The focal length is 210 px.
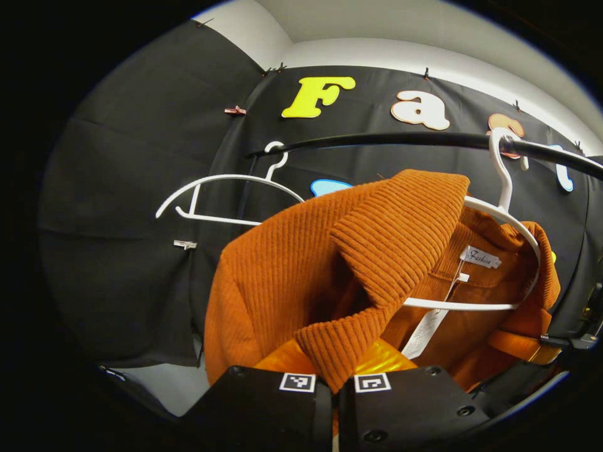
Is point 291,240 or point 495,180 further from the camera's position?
point 495,180

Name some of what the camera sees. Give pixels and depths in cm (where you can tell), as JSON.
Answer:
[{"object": "white hanger", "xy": [502, 217]}, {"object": "dark rail", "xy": [412, 139], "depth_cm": 17.3}, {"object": "empty hanger", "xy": [219, 198]}, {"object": "orange corduroy jacket", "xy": [286, 283], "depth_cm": 11.7}]

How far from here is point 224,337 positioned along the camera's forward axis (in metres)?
0.111

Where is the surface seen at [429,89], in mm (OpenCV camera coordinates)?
(510, -691, 542)

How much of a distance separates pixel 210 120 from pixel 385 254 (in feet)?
3.423

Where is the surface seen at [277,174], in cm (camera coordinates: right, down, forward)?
(-9.8, -22.8, 76.4)

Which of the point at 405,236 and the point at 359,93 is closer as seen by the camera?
the point at 405,236

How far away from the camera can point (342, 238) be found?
0.307ft

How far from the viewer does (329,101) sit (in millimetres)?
692

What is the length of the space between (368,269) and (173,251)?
3.202ft

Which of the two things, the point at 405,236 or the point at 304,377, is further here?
the point at 405,236

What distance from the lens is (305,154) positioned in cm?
71.8

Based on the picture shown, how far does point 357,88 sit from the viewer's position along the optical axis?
2.162 feet

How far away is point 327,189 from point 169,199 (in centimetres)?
50.2

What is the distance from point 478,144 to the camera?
11.7 cm

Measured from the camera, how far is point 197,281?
0.894 m

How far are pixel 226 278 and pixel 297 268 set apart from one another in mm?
47

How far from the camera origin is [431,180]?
0.100 metres
